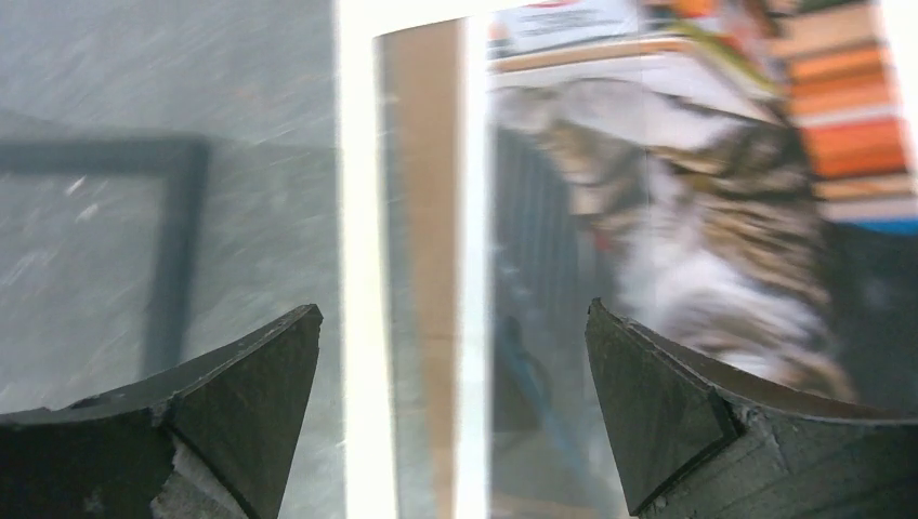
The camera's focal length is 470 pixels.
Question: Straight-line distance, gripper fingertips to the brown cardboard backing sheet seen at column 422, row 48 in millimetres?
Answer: 189mm

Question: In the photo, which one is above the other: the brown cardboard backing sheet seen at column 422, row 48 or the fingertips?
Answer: the brown cardboard backing sheet seen at column 422, row 48

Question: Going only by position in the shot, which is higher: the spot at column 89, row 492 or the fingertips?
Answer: the fingertips

